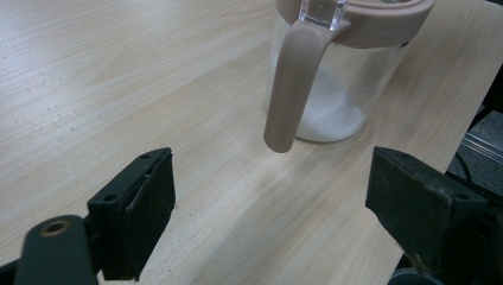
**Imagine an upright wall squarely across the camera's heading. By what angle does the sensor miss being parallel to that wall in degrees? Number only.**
51

